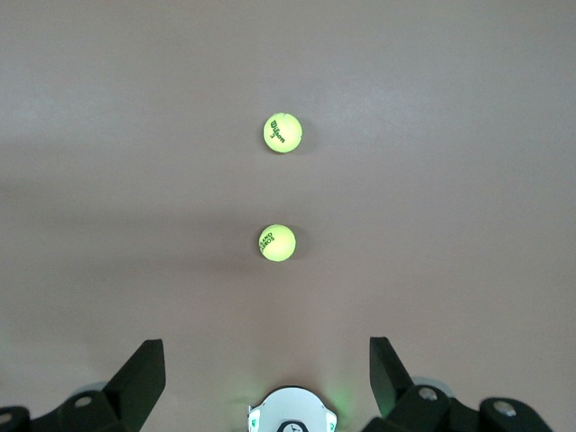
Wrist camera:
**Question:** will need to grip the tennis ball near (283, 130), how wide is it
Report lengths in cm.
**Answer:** It measures about 6.5 cm.

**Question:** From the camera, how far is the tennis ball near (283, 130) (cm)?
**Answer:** Roughly 58.6 cm from the viewpoint.

